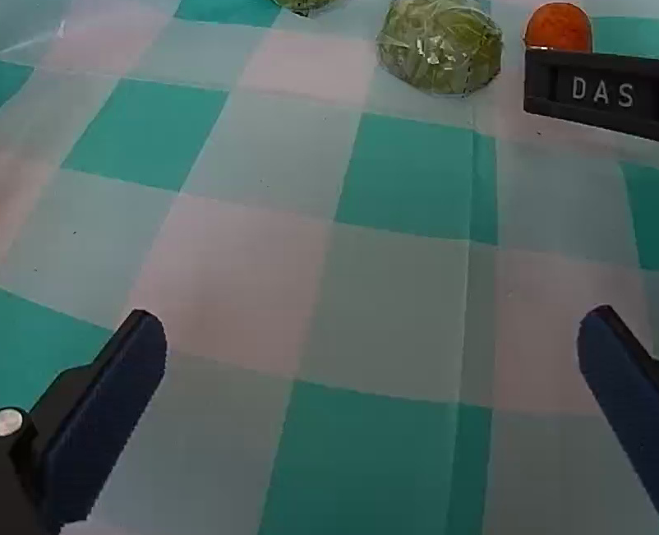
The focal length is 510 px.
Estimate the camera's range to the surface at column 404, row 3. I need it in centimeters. 20.4 cm
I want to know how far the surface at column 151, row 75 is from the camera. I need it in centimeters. 21.4 cm
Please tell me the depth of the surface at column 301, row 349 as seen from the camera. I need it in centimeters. 14.8 cm
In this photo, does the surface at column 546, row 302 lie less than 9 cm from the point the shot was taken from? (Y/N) N
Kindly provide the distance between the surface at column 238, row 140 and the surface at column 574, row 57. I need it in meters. 0.127 m
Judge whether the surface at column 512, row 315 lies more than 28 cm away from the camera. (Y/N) N
